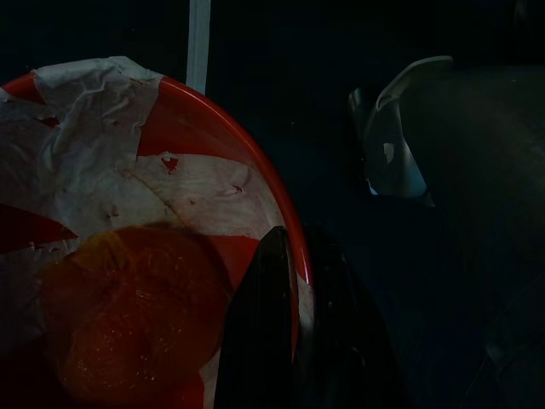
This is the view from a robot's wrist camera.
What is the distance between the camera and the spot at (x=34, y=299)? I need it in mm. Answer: Depth: 146 millimeters.
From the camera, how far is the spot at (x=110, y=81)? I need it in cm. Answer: About 10.0 centimeters.
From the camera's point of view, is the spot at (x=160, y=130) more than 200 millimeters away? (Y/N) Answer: N
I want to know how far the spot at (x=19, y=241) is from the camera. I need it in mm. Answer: Depth: 146 millimeters.
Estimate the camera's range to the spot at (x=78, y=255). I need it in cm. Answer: It's roughly 14.3 centimeters from the lens.
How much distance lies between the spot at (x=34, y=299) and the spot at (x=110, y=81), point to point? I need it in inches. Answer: They're about 4.1 inches apart.
